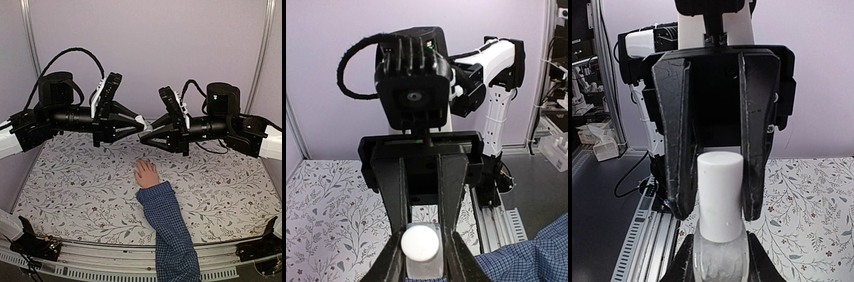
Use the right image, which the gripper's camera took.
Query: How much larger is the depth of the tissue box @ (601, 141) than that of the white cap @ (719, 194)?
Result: 656 mm
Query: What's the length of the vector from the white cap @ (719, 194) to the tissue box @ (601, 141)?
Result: 794 mm
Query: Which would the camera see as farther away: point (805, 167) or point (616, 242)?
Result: point (805, 167)
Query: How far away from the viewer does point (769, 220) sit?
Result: 493 mm
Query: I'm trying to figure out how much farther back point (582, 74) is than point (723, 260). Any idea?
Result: 722 mm
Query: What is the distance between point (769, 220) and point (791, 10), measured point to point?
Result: 624 mm
